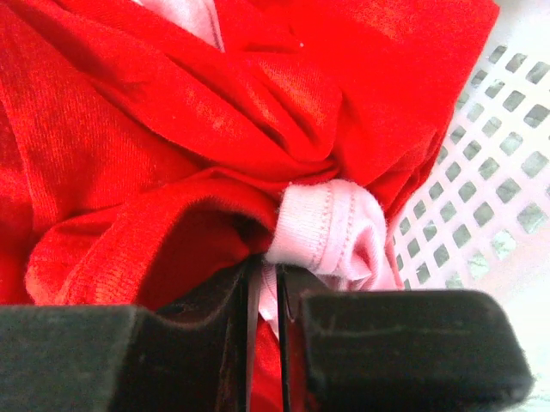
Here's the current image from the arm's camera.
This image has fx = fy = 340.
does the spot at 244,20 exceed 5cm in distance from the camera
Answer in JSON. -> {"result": true}
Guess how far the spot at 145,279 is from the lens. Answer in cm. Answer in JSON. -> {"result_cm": 8.5}
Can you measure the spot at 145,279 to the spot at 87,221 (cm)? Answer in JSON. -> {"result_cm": 3.2}
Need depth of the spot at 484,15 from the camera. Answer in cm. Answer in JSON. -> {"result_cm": 10.5}
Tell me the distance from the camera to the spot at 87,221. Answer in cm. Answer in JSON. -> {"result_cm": 10.1}
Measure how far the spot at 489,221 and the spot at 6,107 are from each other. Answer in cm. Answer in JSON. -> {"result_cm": 14.1}
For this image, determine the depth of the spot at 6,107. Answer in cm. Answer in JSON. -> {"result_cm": 8.9}
